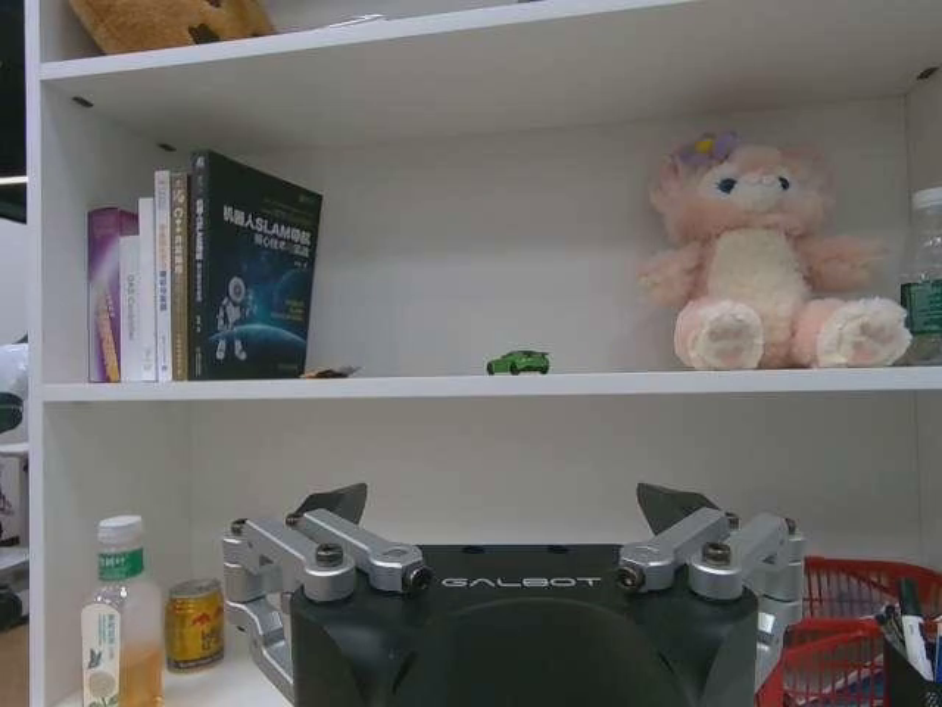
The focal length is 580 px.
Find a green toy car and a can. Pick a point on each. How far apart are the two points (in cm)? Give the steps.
Green toy car: pixel (517, 363), depth ≈ 56.9 cm
Can: pixel (195, 623), depth ≈ 67.9 cm
Offset across the image ≈ 48.2 cm
Depth offset = 67.9 − 56.9 = 11.0 cm
Straight-line distance = √(offset across the image² + depth offset²) = √(48.2² + 11.0²) = 49.4 cm
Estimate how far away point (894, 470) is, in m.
0.69
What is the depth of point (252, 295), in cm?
70.9
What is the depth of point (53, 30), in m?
0.64
